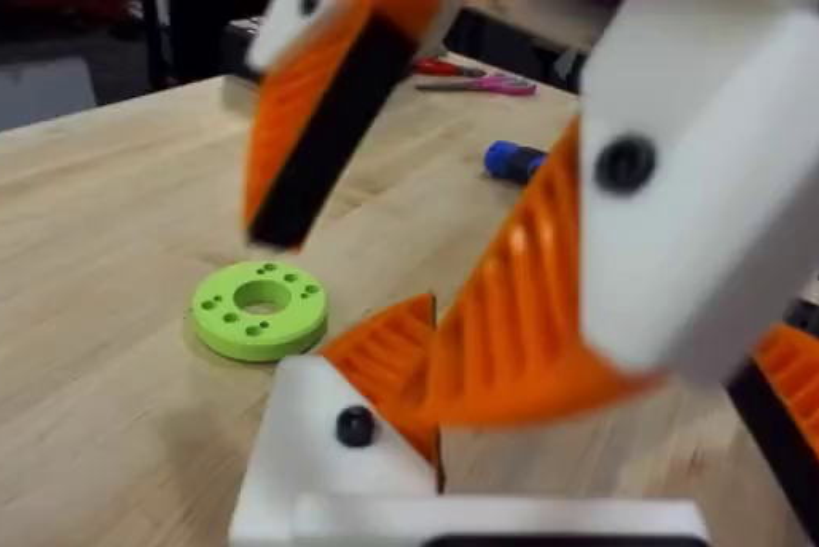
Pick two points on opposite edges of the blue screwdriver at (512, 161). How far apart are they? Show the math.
Actual span ≈ 4.1 cm
Opposite edges: (508, 181), (517, 144)
Apparent span = √((517 − 508)² + (181 − 144)²) = 38 px
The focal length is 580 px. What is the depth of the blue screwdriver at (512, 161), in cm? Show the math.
Depth = focal length × actual span ÷ apparent span = 580 × 4.1 ÷ 38 = 62.6 cm
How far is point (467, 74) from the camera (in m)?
0.918
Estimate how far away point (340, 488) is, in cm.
10.8
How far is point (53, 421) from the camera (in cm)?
31.5
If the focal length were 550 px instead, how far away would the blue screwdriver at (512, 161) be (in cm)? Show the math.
Depth = focal length × actual span ÷ apparent span = 550 × 4.1 ÷ 38 = 59.3 cm
